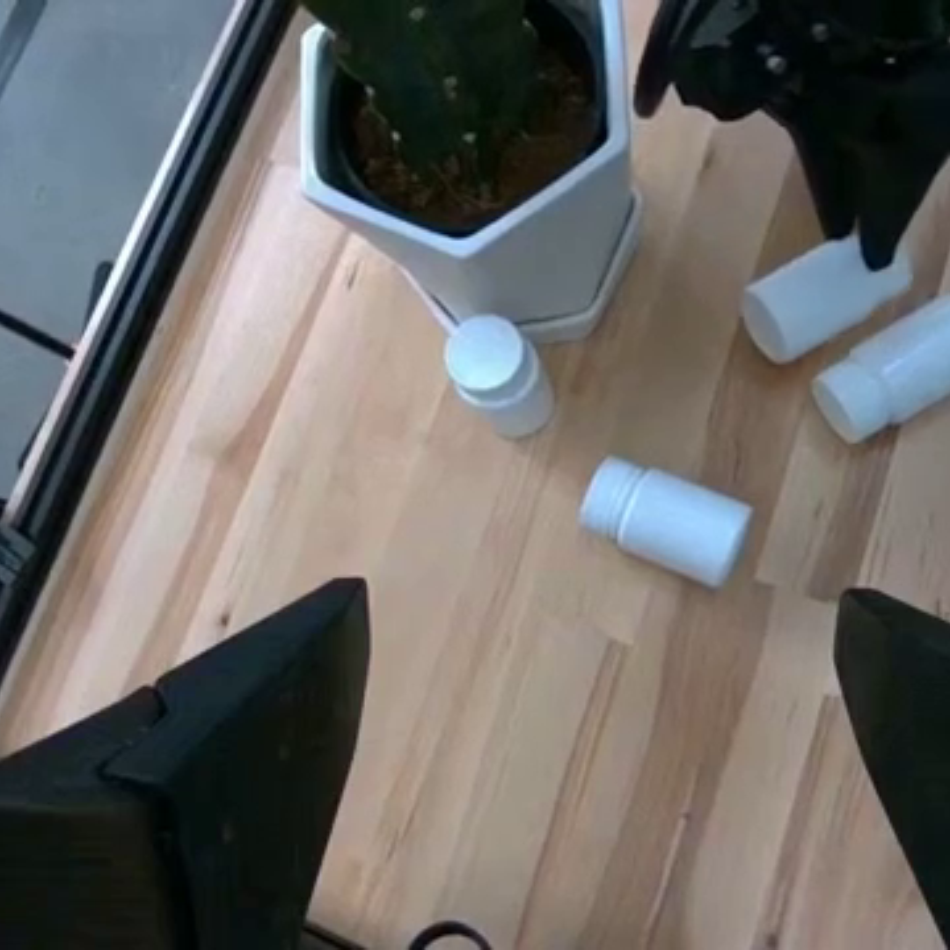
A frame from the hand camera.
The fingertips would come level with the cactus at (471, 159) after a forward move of 25.2 cm.
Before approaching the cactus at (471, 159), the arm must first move 3.7 cm left and 6.0 cm up.
